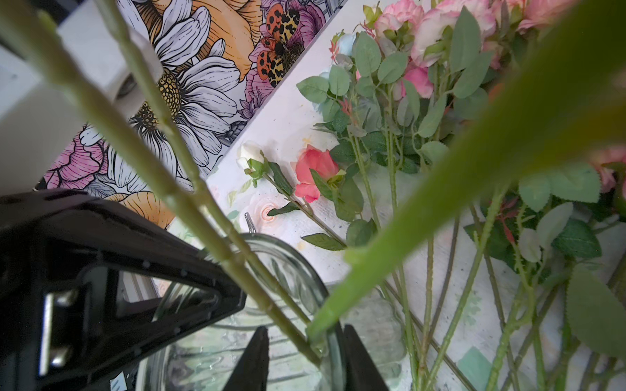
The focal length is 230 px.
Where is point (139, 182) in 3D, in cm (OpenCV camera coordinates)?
(-34.5, -2.3, 44.9)

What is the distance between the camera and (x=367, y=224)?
288 mm

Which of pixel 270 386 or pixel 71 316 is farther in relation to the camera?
pixel 270 386

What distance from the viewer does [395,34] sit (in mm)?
322

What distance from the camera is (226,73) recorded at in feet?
1.550

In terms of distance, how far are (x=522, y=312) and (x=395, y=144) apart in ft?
0.670

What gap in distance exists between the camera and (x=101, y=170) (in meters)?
0.399

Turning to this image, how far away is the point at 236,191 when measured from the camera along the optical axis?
0.421 metres

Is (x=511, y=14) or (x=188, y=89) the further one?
(x=188, y=89)

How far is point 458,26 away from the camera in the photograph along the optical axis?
0.236 meters

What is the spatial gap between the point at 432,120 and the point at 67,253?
270mm

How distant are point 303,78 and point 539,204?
404mm

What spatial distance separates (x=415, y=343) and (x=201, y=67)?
1.702 feet

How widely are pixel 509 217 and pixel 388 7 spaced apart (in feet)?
0.924

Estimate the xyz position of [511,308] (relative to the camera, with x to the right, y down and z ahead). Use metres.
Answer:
(0.183, 0.097, 0.222)

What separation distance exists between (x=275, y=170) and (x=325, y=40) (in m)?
0.289

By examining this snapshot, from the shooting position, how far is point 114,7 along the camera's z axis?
0.262 feet

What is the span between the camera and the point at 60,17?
76 mm

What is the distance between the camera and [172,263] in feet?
0.330

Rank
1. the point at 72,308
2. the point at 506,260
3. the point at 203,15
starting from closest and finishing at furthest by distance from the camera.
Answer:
the point at 72,308, the point at 506,260, the point at 203,15

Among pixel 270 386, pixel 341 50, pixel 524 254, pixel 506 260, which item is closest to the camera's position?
pixel 270 386

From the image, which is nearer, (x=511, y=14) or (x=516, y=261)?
(x=516, y=261)

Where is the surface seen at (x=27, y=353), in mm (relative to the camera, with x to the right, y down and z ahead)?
(-94, 48, 71)
